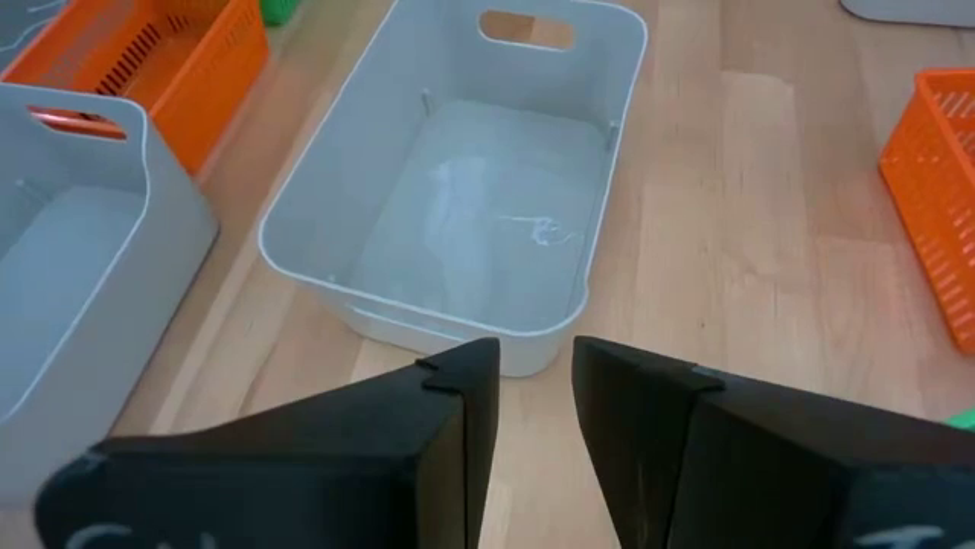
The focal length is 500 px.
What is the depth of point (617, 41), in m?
0.287
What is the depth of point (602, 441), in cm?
8.8
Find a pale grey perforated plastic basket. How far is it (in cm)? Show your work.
Pixel: (434, 215)
Edges: (315, 133), (605, 200)
Size in the image = √((605 - 315)² + (200 - 133)²) = 298 px
Real size ≈ 17.0 cm
Distance = focal length × real size / size in the image = 500 × 17.0 / 298 = 28.5 cm
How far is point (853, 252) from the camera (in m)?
0.279
